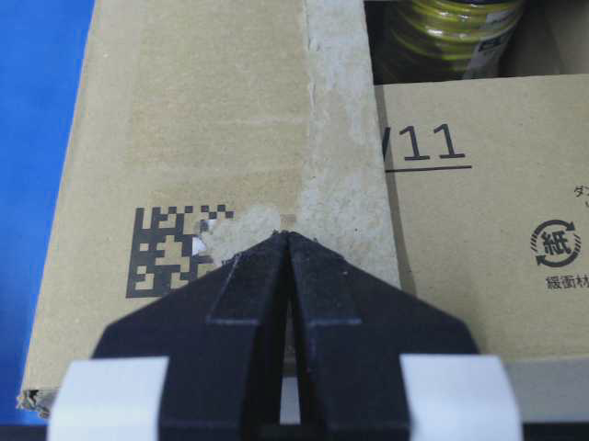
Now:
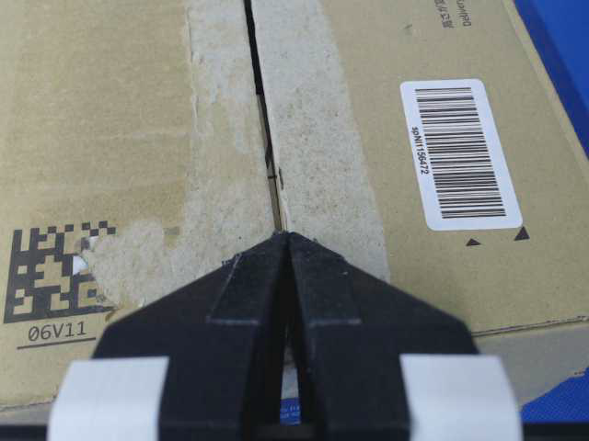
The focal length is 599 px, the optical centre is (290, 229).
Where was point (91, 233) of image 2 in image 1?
[210, 216]
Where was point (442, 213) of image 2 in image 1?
moved
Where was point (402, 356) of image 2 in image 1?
on the gripper
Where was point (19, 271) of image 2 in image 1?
[141, 248]
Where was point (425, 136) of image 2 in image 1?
moved
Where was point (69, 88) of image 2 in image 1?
[189, 72]
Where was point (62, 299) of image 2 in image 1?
[181, 278]
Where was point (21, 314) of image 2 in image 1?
[142, 290]
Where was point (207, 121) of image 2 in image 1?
[324, 110]
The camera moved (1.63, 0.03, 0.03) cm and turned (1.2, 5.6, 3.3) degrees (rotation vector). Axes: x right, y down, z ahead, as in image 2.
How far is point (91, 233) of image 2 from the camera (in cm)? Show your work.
In image 1: (210, 216)
Lens distortion: small
Without the rotation = (210, 216) rotated by (-1.2, -5.6, -3.3) degrees = (149, 235)
Shift in x = 149 - 91 = 58 px
Pixels from centre = 149 - 290 = -141 px
Depth = (focal length * move right - pixels from centre * move ahead) / shift = (599 * 1.63 - (-141) * 0.03) / 58 = (976.37 - (-4.23)) / 58 = 980.6 / 58 = 16.9 cm
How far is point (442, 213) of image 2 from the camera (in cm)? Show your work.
In image 1: it moved, so can't triangulate
Estimated depth ≈ 16.7 cm
